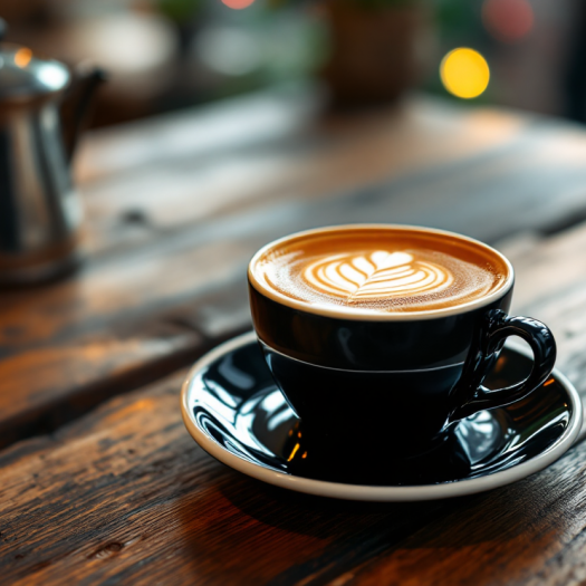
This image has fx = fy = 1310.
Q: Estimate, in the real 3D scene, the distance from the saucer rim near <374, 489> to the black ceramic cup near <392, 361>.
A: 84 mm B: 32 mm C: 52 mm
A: C: 52 mm
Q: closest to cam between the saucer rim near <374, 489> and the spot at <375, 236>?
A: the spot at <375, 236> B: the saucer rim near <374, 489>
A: B: the saucer rim near <374, 489>
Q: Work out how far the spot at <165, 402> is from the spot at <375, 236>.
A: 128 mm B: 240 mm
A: A: 128 mm
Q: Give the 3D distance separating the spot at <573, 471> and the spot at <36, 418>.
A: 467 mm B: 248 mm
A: B: 248 mm
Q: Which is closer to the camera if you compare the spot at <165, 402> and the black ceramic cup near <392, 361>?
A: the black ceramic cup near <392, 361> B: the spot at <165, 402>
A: A: the black ceramic cup near <392, 361>
